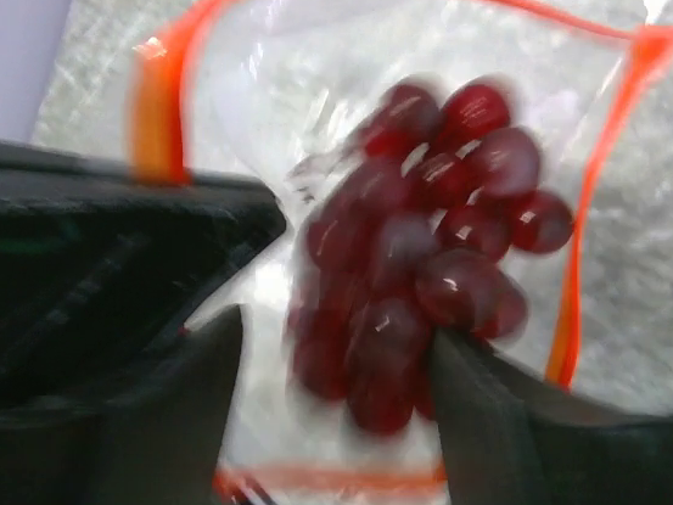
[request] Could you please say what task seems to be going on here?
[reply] The gripper seems to be reaching for the grapes.
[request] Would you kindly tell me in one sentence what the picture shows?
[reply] The picture shows a close-up of dark red grapes with clear, orange-edged material around them and black gripper parts nearby.
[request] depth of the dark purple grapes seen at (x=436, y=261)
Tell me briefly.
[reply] The depth is 13 cm.
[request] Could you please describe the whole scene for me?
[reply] A bunch of dark red grapes lies on or in a clear, plastic-looking material with bright orange edges, over a speckled grey surface. Black gripper parts reach in from the left and the bottom, and parts of the view are blurry.
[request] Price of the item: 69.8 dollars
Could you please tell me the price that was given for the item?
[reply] 69.8 dollars
